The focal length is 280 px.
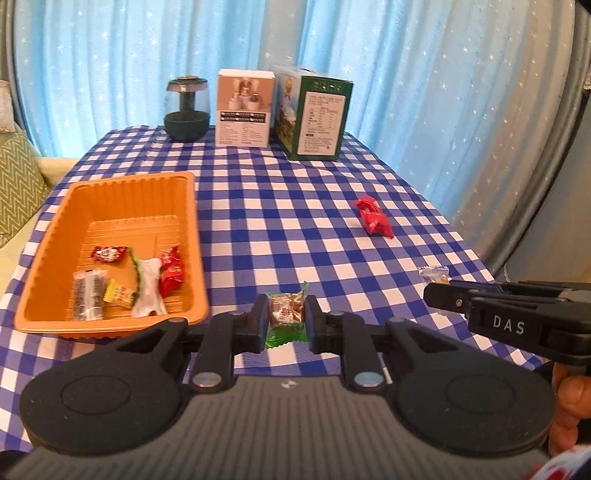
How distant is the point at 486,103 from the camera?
788 millimetres

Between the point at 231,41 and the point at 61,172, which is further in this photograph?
the point at 61,172

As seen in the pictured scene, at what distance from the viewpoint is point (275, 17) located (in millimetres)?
621

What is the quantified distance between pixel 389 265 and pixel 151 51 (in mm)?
1002

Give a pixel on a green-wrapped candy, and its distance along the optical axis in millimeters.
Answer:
(286, 314), 134 millimeters

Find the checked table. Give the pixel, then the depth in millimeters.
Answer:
[281, 207], 482 millimeters

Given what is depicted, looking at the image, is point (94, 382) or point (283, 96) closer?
point (94, 382)

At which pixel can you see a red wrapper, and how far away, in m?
(373, 216), 0.441 m

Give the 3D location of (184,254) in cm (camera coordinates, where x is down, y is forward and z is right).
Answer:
(2.4, 31.1, -12.3)

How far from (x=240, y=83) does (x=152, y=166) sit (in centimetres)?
27.4

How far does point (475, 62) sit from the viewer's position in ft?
2.216

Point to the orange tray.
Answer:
(48, 236)

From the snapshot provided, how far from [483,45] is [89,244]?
1.260 metres

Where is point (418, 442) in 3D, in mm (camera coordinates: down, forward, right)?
(40, 37, 25)

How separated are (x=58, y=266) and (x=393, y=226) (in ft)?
1.772

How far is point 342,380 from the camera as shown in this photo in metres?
0.060

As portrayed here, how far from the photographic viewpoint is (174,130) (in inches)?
24.77

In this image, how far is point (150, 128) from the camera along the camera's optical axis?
718mm

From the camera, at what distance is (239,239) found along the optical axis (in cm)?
40.5

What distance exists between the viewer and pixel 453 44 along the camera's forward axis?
0.650 metres

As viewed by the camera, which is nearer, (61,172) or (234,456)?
(234,456)
